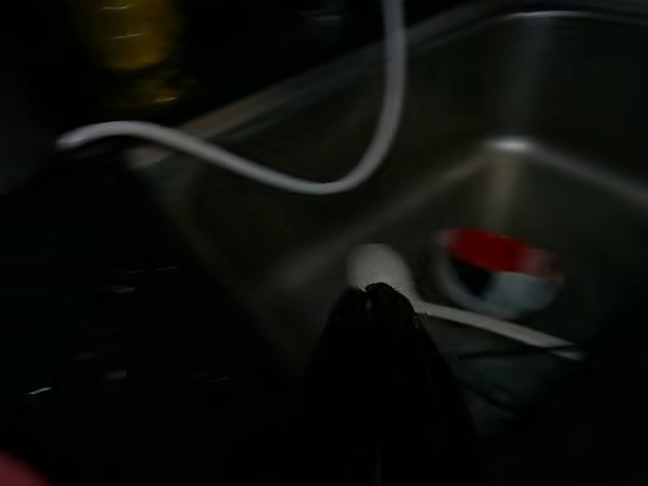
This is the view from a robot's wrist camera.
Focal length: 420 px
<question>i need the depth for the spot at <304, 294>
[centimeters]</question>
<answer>About 43.5 cm</answer>
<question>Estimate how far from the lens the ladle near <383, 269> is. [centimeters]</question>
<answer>About 43.8 cm</answer>
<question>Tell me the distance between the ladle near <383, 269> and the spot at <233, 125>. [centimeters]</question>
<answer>About 20.5 cm</answer>
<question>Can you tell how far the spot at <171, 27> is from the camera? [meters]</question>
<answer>About 0.341 m</answer>
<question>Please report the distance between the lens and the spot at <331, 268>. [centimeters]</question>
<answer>About 45.8 cm</answer>
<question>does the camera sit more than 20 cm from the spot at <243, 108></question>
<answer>Yep</answer>
